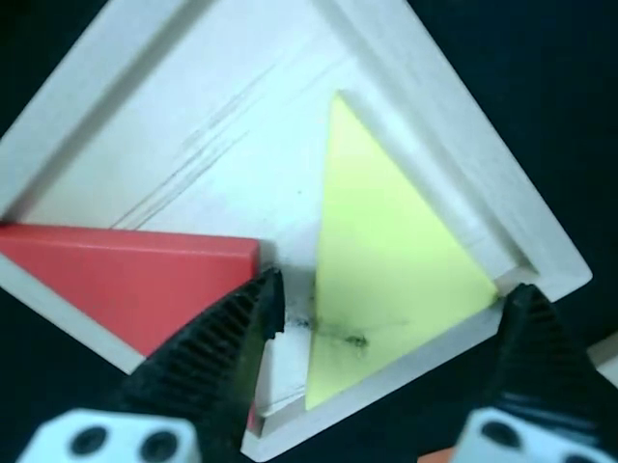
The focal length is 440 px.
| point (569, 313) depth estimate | 0.138 m. |
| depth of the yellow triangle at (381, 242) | 0.127 m. |
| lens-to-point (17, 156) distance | 0.117 m. |
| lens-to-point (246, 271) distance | 0.128 m. |
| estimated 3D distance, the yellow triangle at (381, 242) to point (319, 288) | 0.025 m. |
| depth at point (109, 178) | 0.121 m. |
